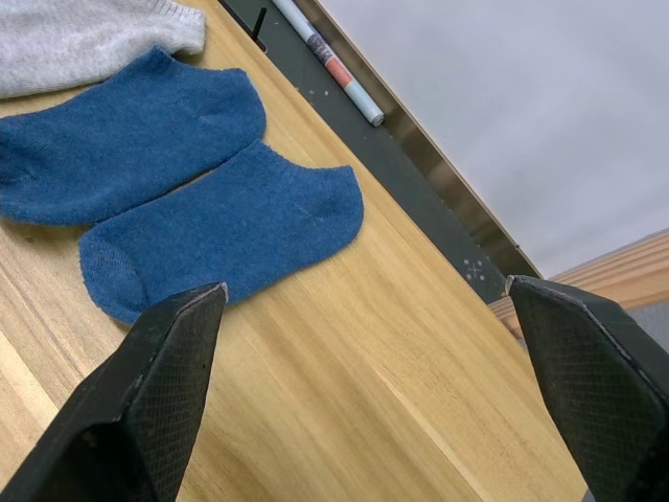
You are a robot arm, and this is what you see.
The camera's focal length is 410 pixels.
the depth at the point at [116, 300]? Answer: I'd say 0.198m.
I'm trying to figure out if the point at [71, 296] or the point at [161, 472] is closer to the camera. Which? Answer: The point at [161, 472] is nearer the lens.
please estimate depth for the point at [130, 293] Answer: Its depth is about 0.203m.
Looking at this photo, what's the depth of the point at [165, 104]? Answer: 0.255m or so.
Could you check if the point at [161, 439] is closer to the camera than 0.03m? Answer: nope
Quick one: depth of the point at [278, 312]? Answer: Close to 0.227m.
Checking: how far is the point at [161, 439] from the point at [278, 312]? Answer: It's about 0.162m.
